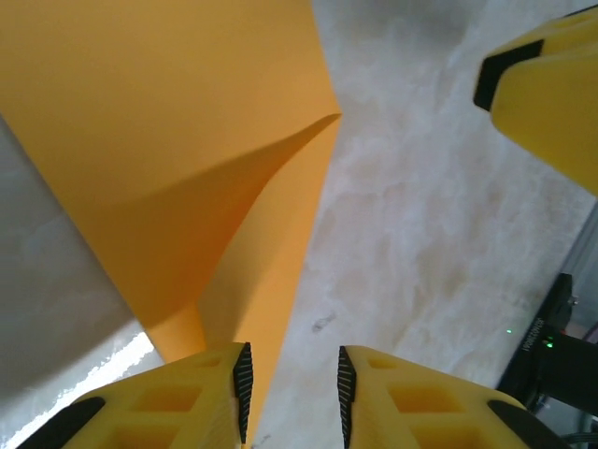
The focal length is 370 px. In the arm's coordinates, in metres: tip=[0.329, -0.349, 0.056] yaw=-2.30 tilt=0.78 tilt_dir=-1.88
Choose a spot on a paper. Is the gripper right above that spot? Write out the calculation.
Paper: at (177, 122)
Going straight down, the gripper lands at: (217, 316)
Gap right in the picture ≈ -0.011 m
Gap up in the picture ≈ 0.062 m
Picture right, in the arm's axes = (cos(yaw), sin(yaw)) = (cos(-2.30), sin(-2.30)) = (-0.666, -0.746)
Picture up, in the arm's axes = (-sin(yaw), cos(yaw)) = (0.746, -0.666)
Move = gap right × picture right + gap up × picture up = -0.011 × (-0.666, -0.746) + 0.062 × (0.746, -0.666) = (0.054, -0.033) m
Target = tip + move = (0.329, -0.349) + (0.054, -0.033) = (0.383, -0.382) m
Distance to move = √(0.054² + (-0.033)²) = 0.063 m
Lined up (within 0.02 m)? 0.063 ≥ 0.02, so no
